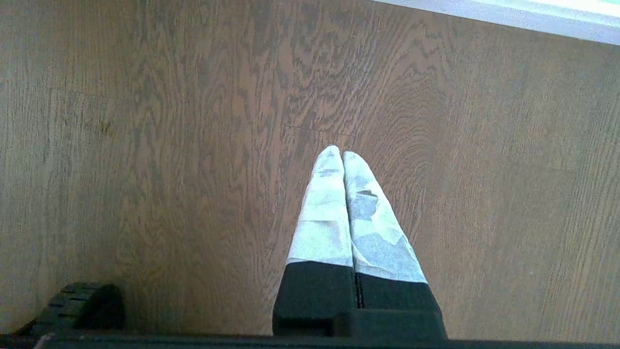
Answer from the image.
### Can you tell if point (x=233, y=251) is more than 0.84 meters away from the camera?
No.

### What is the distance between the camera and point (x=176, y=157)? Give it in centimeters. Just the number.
53.0

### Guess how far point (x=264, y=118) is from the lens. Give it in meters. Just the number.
0.526

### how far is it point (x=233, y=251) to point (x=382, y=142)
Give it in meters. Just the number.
0.328

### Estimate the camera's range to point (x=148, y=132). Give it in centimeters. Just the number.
52.2

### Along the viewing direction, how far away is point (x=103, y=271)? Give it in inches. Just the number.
21.9

